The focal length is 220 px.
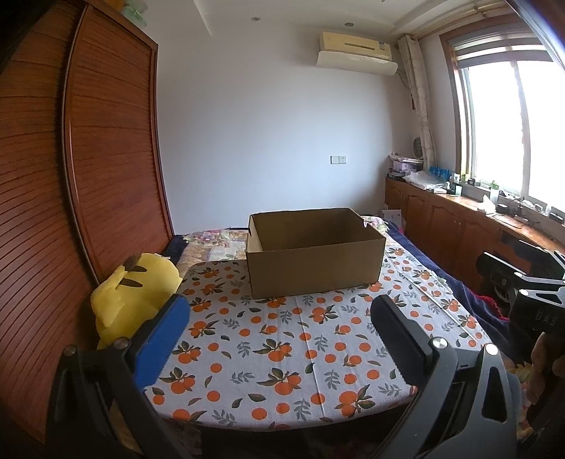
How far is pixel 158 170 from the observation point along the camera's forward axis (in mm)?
1098

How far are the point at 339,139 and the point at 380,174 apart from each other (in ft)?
2.07

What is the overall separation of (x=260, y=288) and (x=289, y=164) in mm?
1847

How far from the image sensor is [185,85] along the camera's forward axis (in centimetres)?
166.7

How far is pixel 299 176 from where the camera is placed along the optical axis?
2.16 meters

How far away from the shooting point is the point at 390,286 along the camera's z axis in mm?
468

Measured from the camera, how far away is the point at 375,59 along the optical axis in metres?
1.45

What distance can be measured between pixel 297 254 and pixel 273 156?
6.014ft

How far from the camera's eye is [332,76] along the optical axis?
175.6 centimetres

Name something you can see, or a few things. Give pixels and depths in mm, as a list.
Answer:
- wooden wardrobe (105, 159): 615 mm
- orange-print cloth (282, 353): 328 mm
- yellow plush toy (130, 293): 544 mm
- open brown cardboard box (314, 261): 435 mm

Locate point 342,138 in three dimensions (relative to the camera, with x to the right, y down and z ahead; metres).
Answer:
(0.635, -0.992, 2.026)

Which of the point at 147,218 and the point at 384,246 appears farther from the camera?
the point at 147,218

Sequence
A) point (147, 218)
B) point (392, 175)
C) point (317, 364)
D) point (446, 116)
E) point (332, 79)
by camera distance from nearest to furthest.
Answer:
point (317, 364) < point (147, 218) < point (446, 116) < point (332, 79) < point (392, 175)

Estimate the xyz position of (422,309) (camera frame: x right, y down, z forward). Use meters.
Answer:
(0.308, 0.164, 0.377)

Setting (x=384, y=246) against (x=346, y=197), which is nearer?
(x=384, y=246)

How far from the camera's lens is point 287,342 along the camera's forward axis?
13.81 inches

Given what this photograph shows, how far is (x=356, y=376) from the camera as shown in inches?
10.63

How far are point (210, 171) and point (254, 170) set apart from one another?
45.1 cm
